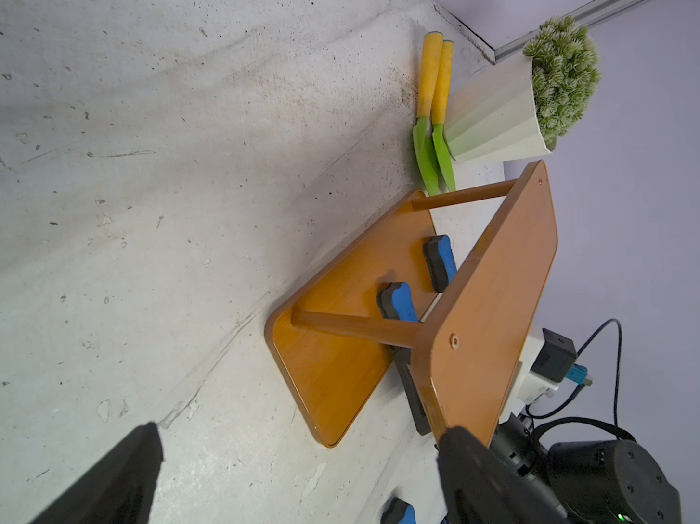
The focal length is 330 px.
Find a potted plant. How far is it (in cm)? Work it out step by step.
Pixel: (519, 106)
Opposite edges: (498, 64), (556, 140)
Apparent span = √((556 − 498)² + (140 − 64)²) = 96 px
Actual span ≈ 12.2 cm
Distance from the camera = focal length × actual span ÷ apparent span = 330 × 12.2 ÷ 96 = 41.9 cm
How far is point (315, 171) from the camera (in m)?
0.320
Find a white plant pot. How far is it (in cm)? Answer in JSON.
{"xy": [493, 128], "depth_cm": 44.5}
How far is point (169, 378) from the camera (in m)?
0.219
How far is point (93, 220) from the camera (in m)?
0.195
